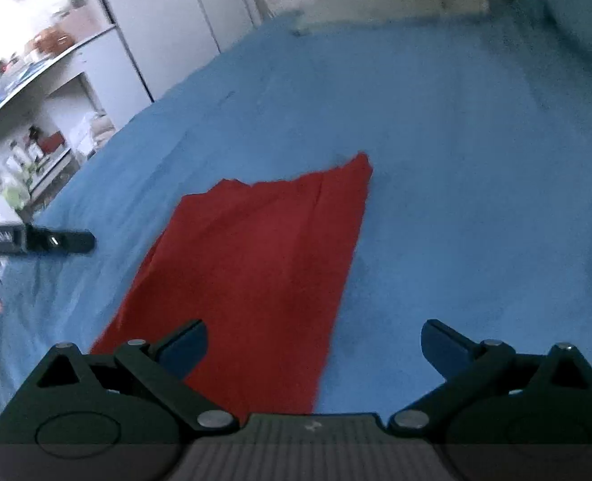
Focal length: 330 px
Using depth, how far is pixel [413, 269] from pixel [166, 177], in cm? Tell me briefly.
48.2 centimetres
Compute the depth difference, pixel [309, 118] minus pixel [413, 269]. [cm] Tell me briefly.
I'd say 30.8 centimetres.
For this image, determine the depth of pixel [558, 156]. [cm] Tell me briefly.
I'd say 36.1 centimetres.
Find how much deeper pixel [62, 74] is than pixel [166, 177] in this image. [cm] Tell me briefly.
Around 30.7 centimetres deeper.
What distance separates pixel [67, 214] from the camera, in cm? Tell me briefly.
That's 61.2 centimetres.
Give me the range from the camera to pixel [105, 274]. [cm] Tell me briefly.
Around 43.6 centimetres.
